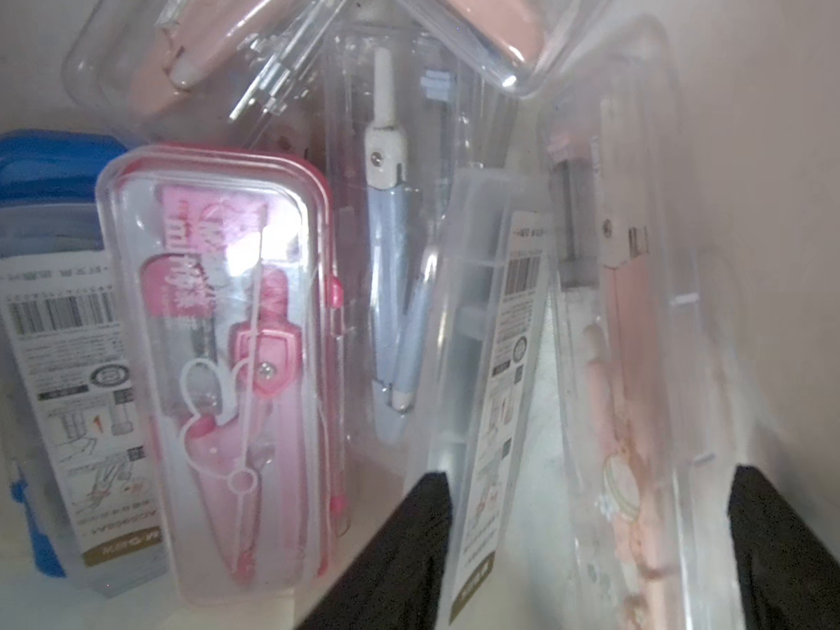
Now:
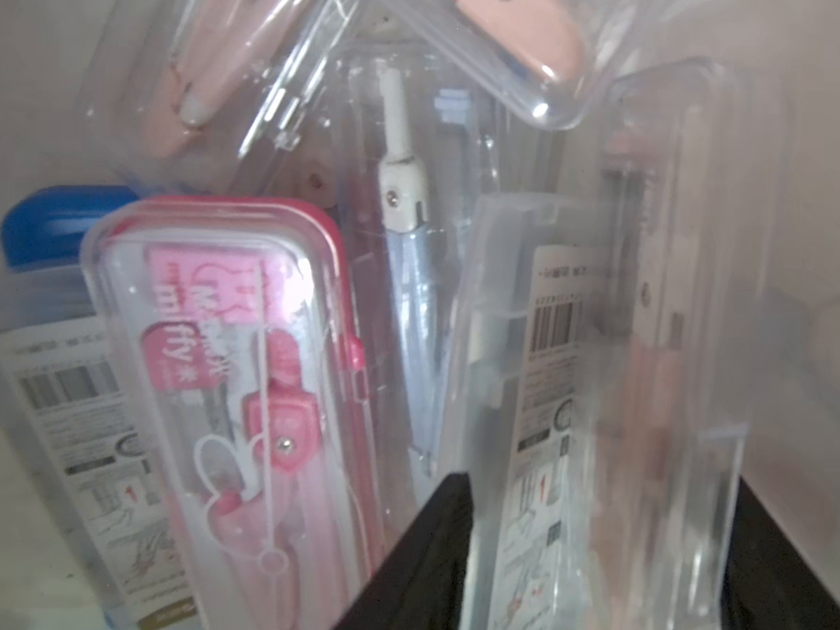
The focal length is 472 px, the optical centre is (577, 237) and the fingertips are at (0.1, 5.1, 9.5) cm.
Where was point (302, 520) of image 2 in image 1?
[272, 442]
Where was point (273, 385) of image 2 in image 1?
[262, 316]
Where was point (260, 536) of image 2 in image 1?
[233, 456]
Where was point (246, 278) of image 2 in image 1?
[250, 219]
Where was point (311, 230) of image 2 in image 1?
[308, 181]
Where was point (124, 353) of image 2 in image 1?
[124, 281]
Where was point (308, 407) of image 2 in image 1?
[291, 337]
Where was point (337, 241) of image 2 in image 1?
[328, 193]
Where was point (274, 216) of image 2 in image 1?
[278, 166]
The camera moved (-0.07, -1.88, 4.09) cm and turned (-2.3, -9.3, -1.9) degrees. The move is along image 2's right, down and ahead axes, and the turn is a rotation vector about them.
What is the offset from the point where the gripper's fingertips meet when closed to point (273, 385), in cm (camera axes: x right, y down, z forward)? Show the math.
Match in image 1: (262, 316)
Lens distortion: small
Without the rotation = (262, 316) rotated by (2.3, 9.3, 1.9) degrees = (362, 282)
Disparity in y = 282 - 385 = -103 px
Pixels from centre = 282 - 237 = 45 px
Depth = (focal length × move down - pixels from centre × move ahead) / disparity = (472 × (-1.88) - 45 × 4.09) / (-103) = (-887.36 - 184.05) / (-103) = -1071.41 / (-103) = 10.4 cm
Right of the camera ≈ -6.7 cm
Down from the camera ≈ 3.1 cm
Offset = (right, down, depth) - fingertips = (-6.7, 3.1, 10.4) - (0.1, 5.1, 9.5) = (-6.8, -2.0, 0.9) cm
Is that point where the fingertips would close? no
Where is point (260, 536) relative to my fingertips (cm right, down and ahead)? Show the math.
Match in image 1: (233, 456)
Lens distortion: small
Without the rotation = (233, 456) rotated by (2.3, 9.3, 1.9) degrees = (337, 405)
Disparity in y = 405 - 536 = -131 px
Pixels from centre = 405 - 237 = 168 px
Depth = (focal length × move down - pixels from centre × move ahead) / disparity = (472 × (-1.88) - 168 × 4.09) / (-131) = (-887.36 - 687.12) / (-131) = -1574.48 / (-131) = 12.0 cm
Right of the camera ≈ -8.1 cm
Down from the camera ≈ 7.1 cm
Offset = (right, down, depth) - fingertips = (-8.1, 7.1, 12.0) - (0.1, 5.1, 9.5) = (-8.2, 2.0, 2.5) cm
Is that point where the fingertips would close? no
